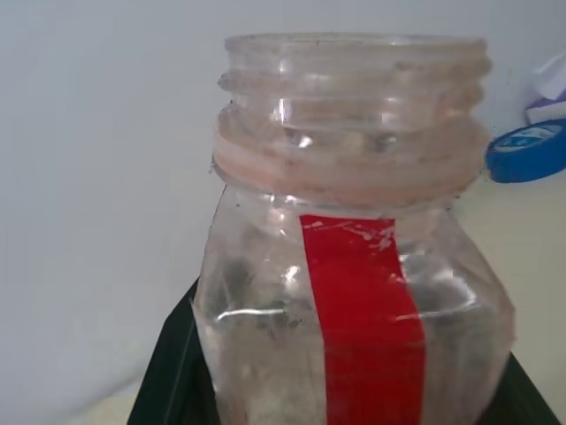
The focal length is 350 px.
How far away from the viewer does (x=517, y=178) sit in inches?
19.27

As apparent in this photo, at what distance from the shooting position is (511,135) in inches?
21.33

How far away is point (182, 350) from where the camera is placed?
0.209ft

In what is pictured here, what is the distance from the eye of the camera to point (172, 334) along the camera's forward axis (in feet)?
0.219

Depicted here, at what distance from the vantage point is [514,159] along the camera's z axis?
48.4 cm

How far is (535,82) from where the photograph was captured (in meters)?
0.546

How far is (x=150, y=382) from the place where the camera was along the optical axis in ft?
0.204

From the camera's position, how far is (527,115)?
22.47 inches
